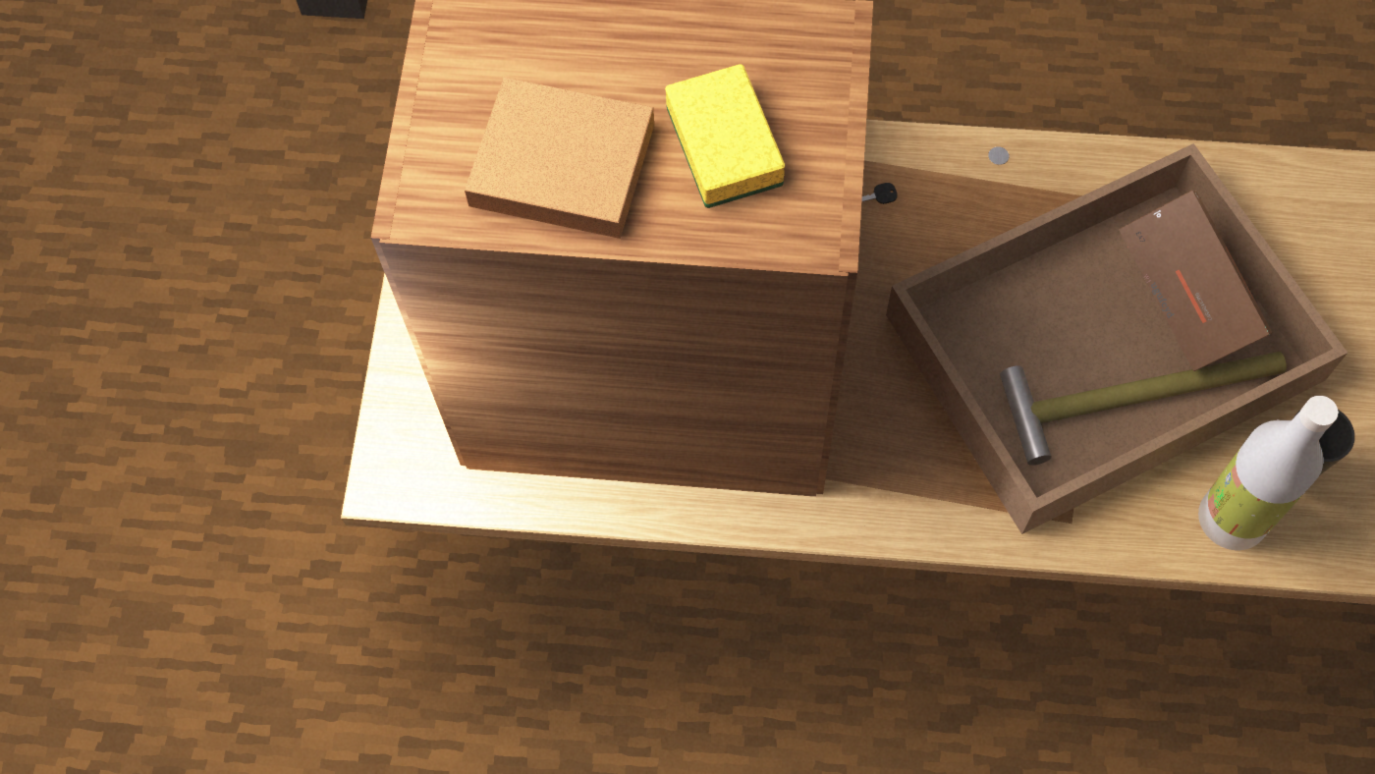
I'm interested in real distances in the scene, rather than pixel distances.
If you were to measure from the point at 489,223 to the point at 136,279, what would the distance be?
1462mm

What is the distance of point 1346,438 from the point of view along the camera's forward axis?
1801 millimetres

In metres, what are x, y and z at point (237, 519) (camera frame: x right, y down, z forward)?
(-0.671, 0.197, 2.544)

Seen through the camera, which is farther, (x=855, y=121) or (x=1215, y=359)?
(x=1215, y=359)

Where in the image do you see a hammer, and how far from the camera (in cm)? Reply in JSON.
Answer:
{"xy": [1120, 396], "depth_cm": 190.0}

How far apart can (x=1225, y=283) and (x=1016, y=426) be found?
27.4 cm

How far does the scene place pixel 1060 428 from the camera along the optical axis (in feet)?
6.273

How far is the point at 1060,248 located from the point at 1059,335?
113 mm

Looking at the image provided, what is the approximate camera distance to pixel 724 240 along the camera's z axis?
1420 millimetres

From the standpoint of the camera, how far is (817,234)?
55.92 inches

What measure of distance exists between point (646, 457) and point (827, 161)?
489 mm

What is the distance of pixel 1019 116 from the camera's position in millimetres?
2799

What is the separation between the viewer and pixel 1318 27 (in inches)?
112.46

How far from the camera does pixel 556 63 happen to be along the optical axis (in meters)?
1.494

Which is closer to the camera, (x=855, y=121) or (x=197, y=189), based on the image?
(x=855, y=121)

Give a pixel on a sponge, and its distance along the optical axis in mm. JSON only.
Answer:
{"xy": [725, 136], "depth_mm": 1422}

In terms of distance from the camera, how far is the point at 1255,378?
192.1 centimetres

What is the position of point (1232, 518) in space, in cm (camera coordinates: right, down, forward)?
(57.0, 13.7, 178.8)

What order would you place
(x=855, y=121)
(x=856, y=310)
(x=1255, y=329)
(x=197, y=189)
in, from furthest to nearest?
(x=197, y=189)
(x=856, y=310)
(x=1255, y=329)
(x=855, y=121)
